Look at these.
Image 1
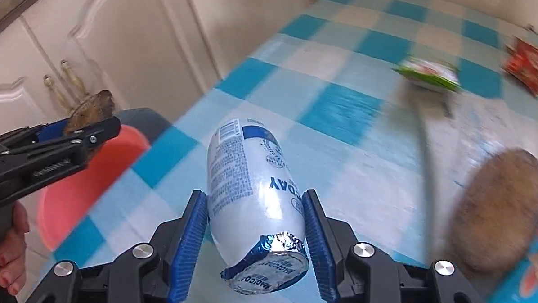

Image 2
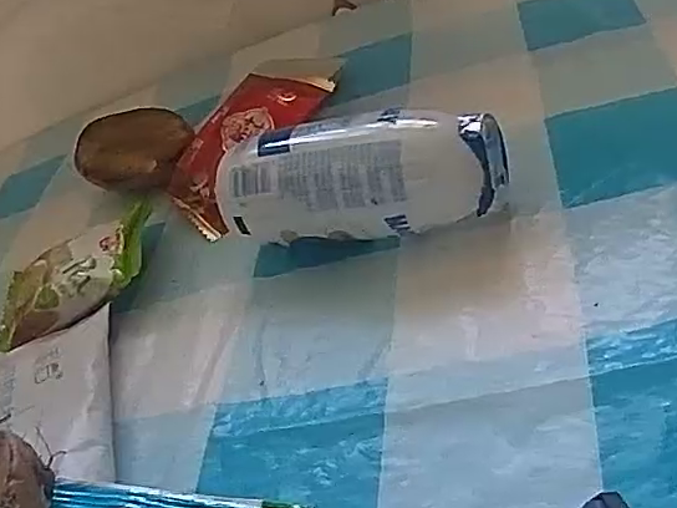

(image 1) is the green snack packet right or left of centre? Right
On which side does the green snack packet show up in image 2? Left
